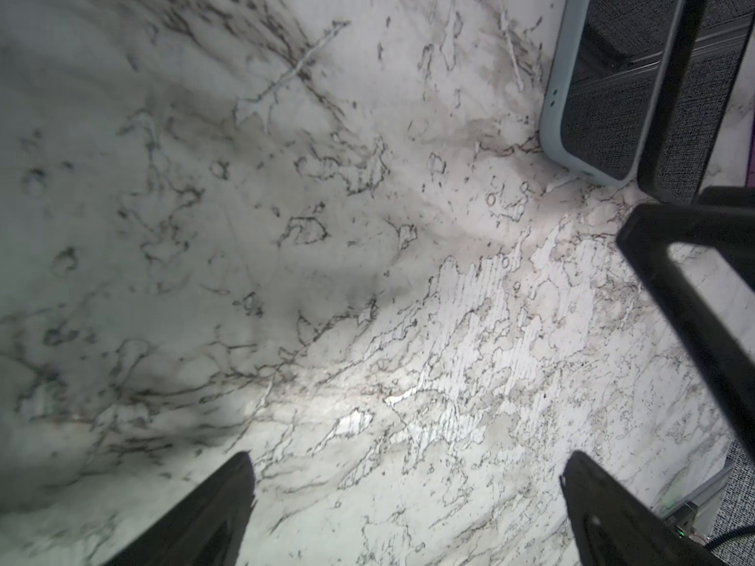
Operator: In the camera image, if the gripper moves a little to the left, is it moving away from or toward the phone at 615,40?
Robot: away from
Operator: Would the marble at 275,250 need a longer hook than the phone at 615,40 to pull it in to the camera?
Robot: no
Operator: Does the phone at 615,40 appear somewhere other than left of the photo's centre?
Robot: yes
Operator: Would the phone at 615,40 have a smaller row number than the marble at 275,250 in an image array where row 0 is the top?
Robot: yes
